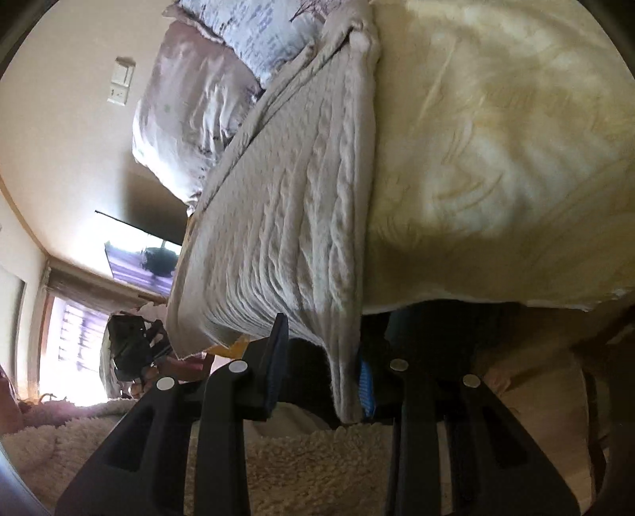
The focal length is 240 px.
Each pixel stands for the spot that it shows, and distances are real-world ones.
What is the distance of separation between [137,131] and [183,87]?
9.64 inches

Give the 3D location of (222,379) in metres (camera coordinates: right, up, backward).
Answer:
(-0.030, -0.038, -0.066)

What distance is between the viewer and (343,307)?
86mm

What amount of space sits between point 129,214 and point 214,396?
1.296 metres

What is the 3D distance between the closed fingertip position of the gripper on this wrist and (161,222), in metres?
1.238

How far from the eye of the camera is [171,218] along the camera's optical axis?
105.0 cm

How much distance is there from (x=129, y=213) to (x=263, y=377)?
129.9cm

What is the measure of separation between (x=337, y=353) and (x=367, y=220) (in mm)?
52

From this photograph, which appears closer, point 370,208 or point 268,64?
point 370,208

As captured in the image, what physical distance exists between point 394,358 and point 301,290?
0.154ft

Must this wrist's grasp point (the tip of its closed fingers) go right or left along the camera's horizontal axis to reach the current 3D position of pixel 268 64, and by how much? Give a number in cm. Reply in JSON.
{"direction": "left", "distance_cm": 8.8}

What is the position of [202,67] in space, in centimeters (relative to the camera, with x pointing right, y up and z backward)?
(-25.0, 41.4, -36.2)

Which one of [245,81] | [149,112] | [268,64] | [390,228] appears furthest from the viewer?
[149,112]

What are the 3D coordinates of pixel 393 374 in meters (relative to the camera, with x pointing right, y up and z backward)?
(0.024, -0.036, -0.068)

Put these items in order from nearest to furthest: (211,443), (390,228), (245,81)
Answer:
(211,443)
(390,228)
(245,81)

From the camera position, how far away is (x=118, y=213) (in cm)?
91.0

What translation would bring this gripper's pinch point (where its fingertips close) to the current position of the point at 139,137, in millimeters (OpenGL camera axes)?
(-524, 390, -377)

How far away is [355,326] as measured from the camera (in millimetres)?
87

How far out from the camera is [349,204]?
9.0 cm

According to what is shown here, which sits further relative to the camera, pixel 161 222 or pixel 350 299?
pixel 161 222

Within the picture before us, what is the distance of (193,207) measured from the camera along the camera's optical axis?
0.770 metres

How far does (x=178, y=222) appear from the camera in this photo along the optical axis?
1.066m

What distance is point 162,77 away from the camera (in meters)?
0.369

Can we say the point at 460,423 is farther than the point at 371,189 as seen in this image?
No

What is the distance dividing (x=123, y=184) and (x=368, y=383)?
126.0 cm

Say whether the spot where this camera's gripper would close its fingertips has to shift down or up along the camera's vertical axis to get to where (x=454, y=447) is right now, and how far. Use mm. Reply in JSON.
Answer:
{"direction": "down", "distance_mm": 18}

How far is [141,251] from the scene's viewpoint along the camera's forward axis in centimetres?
203.5
